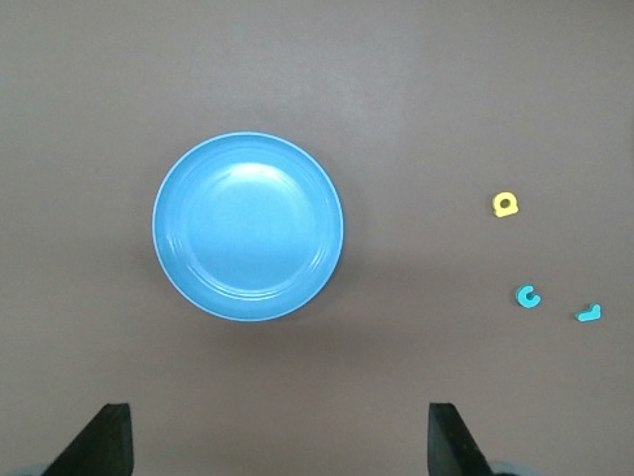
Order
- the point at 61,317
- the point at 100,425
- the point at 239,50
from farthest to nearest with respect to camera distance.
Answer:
1. the point at 61,317
2. the point at 239,50
3. the point at 100,425

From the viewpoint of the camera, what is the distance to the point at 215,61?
0.52 meters

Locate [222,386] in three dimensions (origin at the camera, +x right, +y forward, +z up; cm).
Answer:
(-10.6, 57.1, -16.8)

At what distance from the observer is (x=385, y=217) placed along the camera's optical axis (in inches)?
21.50

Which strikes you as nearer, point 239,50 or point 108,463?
point 108,463

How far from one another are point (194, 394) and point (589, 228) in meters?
0.48

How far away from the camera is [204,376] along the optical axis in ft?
1.87

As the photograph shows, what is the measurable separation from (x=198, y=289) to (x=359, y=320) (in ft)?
0.59

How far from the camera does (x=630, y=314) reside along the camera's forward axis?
0.56 metres

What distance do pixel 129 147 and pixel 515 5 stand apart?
43.1cm

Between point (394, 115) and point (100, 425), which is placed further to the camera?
point (394, 115)

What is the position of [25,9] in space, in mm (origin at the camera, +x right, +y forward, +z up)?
(-302, 507, 236)

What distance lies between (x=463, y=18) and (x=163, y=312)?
44.9 centimetres

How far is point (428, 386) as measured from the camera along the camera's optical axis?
57.5 centimetres

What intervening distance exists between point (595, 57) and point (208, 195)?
43.3 cm

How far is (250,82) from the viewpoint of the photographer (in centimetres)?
52.3

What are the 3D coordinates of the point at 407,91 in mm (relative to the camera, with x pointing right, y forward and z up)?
(95, 526, 154)

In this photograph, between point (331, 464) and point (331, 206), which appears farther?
point (331, 464)

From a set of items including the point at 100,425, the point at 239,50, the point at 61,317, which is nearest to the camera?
the point at 100,425

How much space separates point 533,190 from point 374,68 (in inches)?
8.48

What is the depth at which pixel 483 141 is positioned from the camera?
0.54 meters

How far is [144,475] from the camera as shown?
1.924 ft

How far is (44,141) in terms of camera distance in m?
0.53
